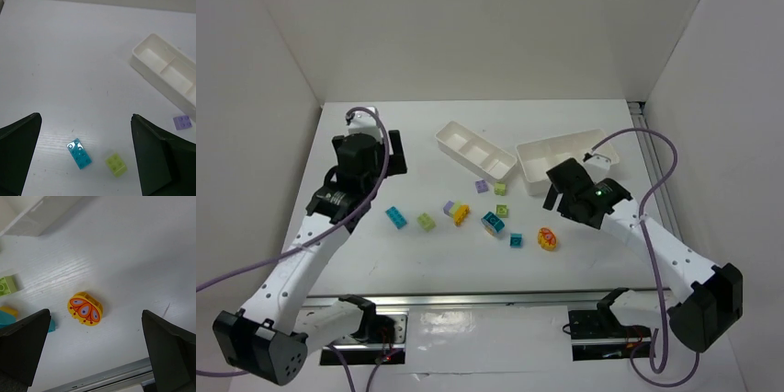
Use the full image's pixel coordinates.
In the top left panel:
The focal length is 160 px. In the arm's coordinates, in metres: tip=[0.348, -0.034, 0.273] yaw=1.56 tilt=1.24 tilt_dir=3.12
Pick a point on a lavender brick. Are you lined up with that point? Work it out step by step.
Lavender brick: pixel (183, 121)
Spot straight below the gripper: (84, 143)
Offset right in the image ~ 0.241 m
Offset up in the image ~ 0.051 m
Image right, in the arm's axes = (cos(yaw), sin(yaw)) = (cos(1.56), sin(1.56)) = (0.011, 1.000)
Image up, in the arm's axes = (-sin(yaw), cos(yaw)) = (-1.000, 0.011)
Move = offset right * image right + offset up * image up = 0.241 * (0.011, 1.000) + 0.051 * (-1.000, 0.011) = (-0.048, 0.242) m
Goal = tip + move = (0.348, -0.034) + (-0.048, 0.242) = (0.300, 0.208) m
Distance to move = sqrt((-0.048)**2 + 0.242**2) = 0.247 m
Lined up (within 0.02 m)? 0.247 >= 0.02, so no
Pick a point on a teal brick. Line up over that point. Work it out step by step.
Teal brick: pixel (79, 153)
Spot straight below the gripper: (84, 143)
Offset right in the image ~ -0.010 m
Offset up in the image ~ -0.023 m
Image right, in the arm's axes = (cos(yaw), sin(yaw)) = (cos(1.56), sin(1.56)) = (0.011, 1.000)
Image up, in the arm's axes = (-sin(yaw), cos(yaw)) = (-1.000, 0.011)
Move = offset right * image right + offset up * image up = -0.010 * (0.011, 1.000) + (-0.023) * (-1.000, 0.011) = (0.023, -0.010) m
Goal = tip + move = (0.348, -0.034) + (0.023, -0.010) = (0.371, -0.044) m
Distance to move = sqrt(0.023**2 + (-0.010)**2) = 0.025 m
Lined up already (within 0.02 m)? 0.025 >= 0.02, so no
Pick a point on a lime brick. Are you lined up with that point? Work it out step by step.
Lime brick: pixel (116, 164)
Spot straight below the gripper: (84, 143)
Offset right in the image ~ 0.074 m
Offset up in the image ~ -0.047 m
Image right, in the arm's axes = (cos(yaw), sin(yaw)) = (cos(1.56), sin(1.56)) = (0.011, 1.000)
Image up, in the arm's axes = (-sin(yaw), cos(yaw)) = (-1.000, 0.011)
Move = offset right * image right + offset up * image up = 0.074 * (0.011, 1.000) + (-0.047) * (-1.000, 0.011) = (0.048, 0.073) m
Goal = tip + move = (0.348, -0.034) + (0.048, 0.073) = (0.396, 0.039) m
Distance to move = sqrt(0.048**2 + 0.073**2) = 0.087 m
Lined up (within 0.02 m)? 0.087 >= 0.02, so no
